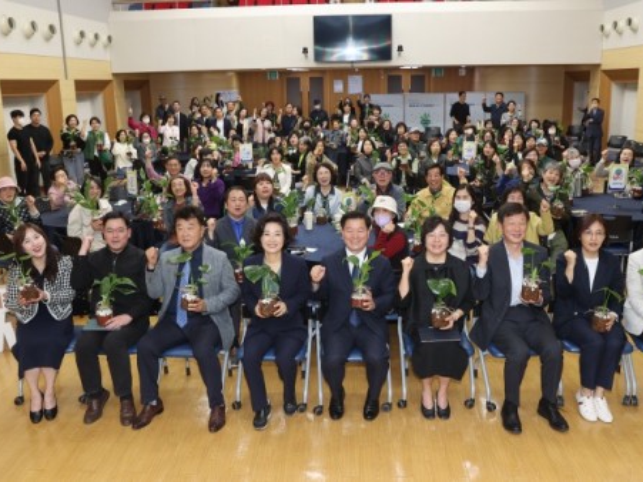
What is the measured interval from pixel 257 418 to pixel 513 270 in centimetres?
209

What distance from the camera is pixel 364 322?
4.47 m

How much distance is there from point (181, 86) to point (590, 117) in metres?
11.8

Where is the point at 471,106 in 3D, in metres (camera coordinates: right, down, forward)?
(4.35, -3.91, 18.10)

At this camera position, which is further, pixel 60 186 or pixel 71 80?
pixel 71 80

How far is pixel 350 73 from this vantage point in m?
18.9

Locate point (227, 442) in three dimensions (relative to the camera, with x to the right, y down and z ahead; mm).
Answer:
(-631, 1352, 4163)

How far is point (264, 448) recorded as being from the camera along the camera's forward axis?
409 cm

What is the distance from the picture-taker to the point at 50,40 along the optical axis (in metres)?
13.5

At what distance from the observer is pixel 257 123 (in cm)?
1471

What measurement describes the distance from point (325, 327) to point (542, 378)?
5.06 ft

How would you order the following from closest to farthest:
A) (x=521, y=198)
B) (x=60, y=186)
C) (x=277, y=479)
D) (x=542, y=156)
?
(x=277, y=479) < (x=521, y=198) < (x=60, y=186) < (x=542, y=156)

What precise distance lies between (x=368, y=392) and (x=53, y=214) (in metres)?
4.51

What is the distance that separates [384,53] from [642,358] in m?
12.9

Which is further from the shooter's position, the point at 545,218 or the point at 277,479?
the point at 545,218

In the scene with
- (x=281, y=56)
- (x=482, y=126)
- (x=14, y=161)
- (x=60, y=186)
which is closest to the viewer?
(x=60, y=186)

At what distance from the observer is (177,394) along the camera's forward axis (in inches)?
191

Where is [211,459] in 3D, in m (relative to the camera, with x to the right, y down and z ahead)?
(-0.70, 1.40, 3.97)

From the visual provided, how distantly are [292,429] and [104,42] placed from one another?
14.6 metres

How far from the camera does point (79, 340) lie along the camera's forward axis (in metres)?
4.44

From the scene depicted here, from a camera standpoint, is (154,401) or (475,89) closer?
(154,401)

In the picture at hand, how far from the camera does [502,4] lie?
52.6 ft

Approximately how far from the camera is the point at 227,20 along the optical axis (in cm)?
1643
